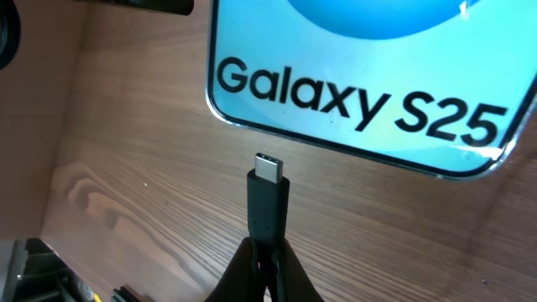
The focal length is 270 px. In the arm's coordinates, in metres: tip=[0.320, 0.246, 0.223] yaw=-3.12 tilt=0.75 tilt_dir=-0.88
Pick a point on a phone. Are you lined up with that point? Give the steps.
Phone: pixel (392, 80)
Going straight down, the gripper lands at: (375, 208)
Offset right in the picture ≈ 0.046 m
Offset up in the picture ≈ 0.044 m
Picture right, in the arm's axes = (cos(yaw), sin(yaw)) = (cos(-3.12), sin(-3.12)) = (-1.000, -0.022)
Picture up, in the arm's axes = (-sin(yaw), cos(yaw)) = (0.022, -1.000)
Move = offset right × picture right + offset up × picture up = 0.046 × (-1.000, -0.022) + 0.044 × (0.022, -1.000) = (-0.045, -0.045) m
Target = tip + move = (0.320, 0.246) + (-0.045, -0.045) = (0.275, 0.201) m
Distance to move = √((-0.045)² + (-0.045)²) = 0.064 m
Lined up (within 0.02 m)? 0.064 ≥ 0.02, so no
